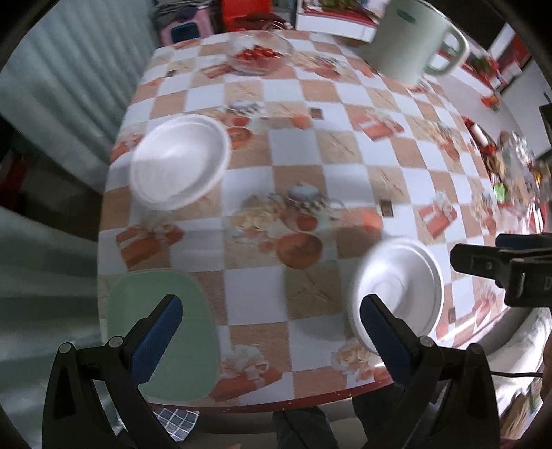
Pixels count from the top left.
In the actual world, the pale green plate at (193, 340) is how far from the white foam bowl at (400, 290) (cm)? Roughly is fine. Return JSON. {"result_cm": 26}
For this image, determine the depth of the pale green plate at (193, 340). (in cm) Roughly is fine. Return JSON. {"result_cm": 21}
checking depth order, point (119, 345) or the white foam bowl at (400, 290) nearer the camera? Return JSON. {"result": "point (119, 345)"}
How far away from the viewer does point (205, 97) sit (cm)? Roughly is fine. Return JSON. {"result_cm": 29}
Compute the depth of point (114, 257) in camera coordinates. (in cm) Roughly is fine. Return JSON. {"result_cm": 23}
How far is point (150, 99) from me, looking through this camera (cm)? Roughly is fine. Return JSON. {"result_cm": 28}
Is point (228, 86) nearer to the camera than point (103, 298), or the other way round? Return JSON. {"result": "point (103, 298)"}
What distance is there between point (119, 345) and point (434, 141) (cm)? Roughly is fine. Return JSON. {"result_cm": 49}
